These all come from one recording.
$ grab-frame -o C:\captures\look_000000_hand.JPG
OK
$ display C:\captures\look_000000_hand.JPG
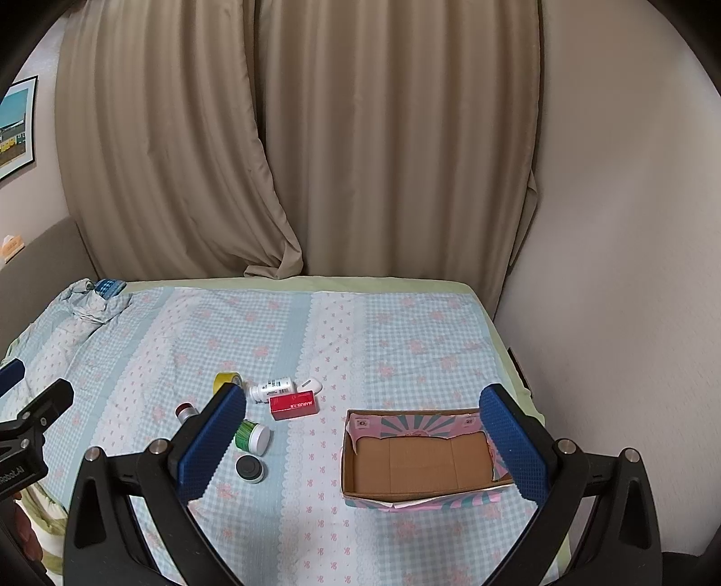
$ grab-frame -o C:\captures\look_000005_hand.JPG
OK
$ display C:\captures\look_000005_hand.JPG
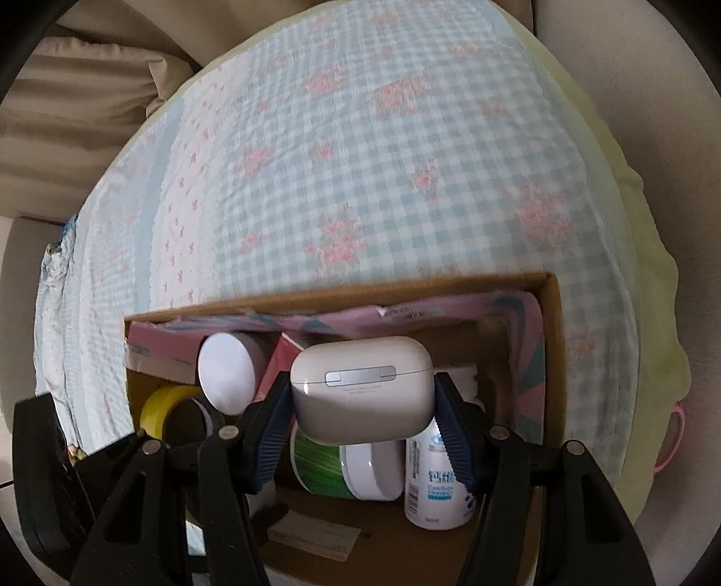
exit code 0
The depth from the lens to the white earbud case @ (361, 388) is 10.3 cm.
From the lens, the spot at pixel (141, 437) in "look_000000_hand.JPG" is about 45.8 cm away.
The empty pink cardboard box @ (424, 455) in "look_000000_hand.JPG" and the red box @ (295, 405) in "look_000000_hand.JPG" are 29.1 cm apart.
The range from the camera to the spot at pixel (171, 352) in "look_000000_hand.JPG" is 68.4 cm.
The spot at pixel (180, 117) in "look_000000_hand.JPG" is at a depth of 65.7 cm.
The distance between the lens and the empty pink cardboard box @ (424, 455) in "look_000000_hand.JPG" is 49.2 cm.
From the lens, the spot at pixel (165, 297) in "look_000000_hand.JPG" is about 88.2 cm away.
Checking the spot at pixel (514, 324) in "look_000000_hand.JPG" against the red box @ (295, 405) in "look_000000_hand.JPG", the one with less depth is the red box @ (295, 405) in "look_000000_hand.JPG".
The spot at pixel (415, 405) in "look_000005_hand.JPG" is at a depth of 10.3 cm.
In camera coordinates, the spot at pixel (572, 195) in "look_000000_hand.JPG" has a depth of 55.2 cm.
